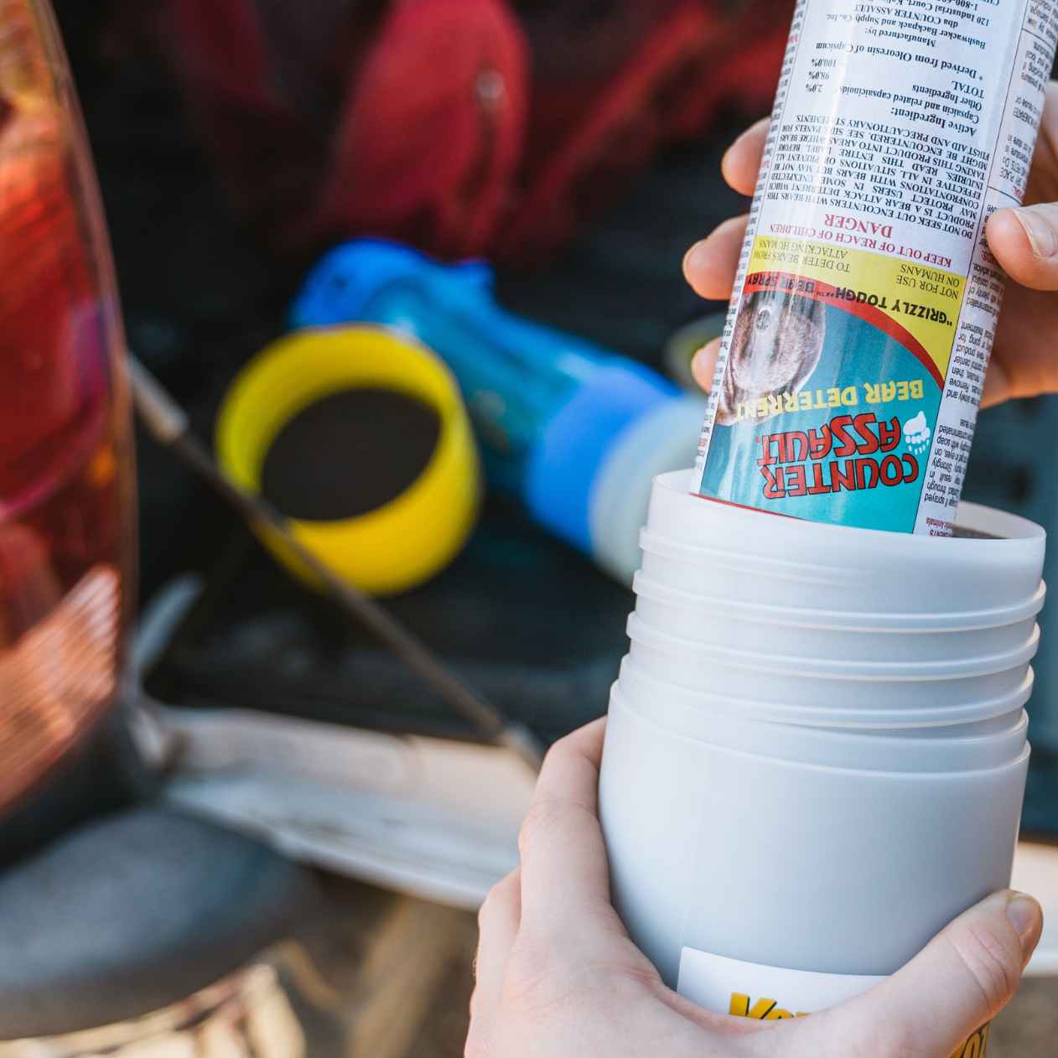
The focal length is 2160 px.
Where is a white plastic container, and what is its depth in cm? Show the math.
Location: (770, 826)
Edges: (607, 837), (1008, 865)
Apparent size = √((1008 - 607)² + (865 - 837)²) = 402 px
Actual size ≈ 9.3 cm
Depth = focal length · actual size / apparent size = 2160 · 9.3 / 402 = 50.0 cm
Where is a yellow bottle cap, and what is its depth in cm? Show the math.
Location: (405, 516)
Edges: (272, 344), (447, 562)
Apparent size = √((447 - 272)² + (562 - 344)²) = 280 px
Actual size ≈ 11.1 cm
Depth = focal length · actual size / apparent size = 2160 · 11.1 / 280 = 85.6 cm
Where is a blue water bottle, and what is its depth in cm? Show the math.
Location: (524, 392)
Edges: (337, 248), (648, 490)
Apparent size = √((648 - 337)² + (490 - 248)²) = 394 px
Actual size ≈ 16.2 cm
Depth = focal length · actual size / apparent size = 2160 · 16.2 / 394 = 88.8 cm
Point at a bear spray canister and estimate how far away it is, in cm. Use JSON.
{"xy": [884, 215], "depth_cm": 50.5}
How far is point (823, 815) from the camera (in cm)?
49.3
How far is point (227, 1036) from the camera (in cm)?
69.6
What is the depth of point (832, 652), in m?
0.496
